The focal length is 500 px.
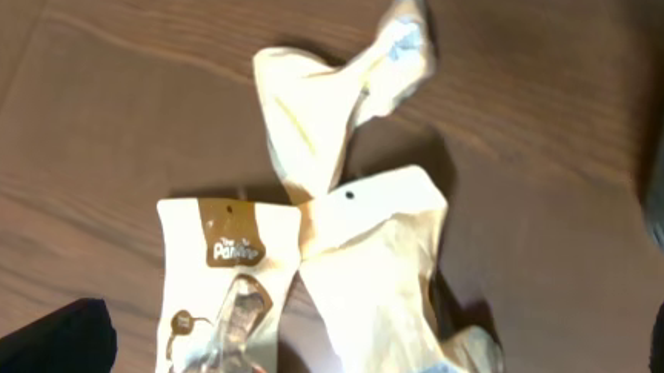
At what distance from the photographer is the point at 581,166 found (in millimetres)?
418

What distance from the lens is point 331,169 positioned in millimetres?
422

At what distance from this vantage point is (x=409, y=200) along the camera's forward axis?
40.2 centimetres

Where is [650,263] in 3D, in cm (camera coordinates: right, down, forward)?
(26.1, 6.3, 40.1)

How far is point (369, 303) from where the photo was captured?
0.42 metres

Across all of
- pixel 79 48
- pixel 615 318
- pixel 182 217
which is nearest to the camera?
pixel 615 318

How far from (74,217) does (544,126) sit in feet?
1.53

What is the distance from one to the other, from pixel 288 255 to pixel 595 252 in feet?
0.84

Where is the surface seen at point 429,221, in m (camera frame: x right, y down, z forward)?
(0.077, 0.027, 0.395)

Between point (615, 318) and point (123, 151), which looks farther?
point (123, 151)

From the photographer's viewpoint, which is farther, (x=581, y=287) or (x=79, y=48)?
(x=79, y=48)

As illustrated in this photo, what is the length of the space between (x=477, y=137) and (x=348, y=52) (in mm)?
145

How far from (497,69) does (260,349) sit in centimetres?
32.6

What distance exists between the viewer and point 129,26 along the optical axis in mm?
527

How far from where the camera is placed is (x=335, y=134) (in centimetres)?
41.7

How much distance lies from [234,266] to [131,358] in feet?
0.46

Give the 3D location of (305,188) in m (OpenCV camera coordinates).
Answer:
(-0.023, 0.001, 0.445)

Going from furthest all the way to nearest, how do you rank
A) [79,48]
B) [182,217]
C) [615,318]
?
[79,48], [182,217], [615,318]

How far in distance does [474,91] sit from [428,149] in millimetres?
68

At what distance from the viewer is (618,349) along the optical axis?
0.40m

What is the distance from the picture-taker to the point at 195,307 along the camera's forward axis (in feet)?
1.56

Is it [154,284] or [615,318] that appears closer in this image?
[615,318]

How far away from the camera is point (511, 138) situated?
433 mm
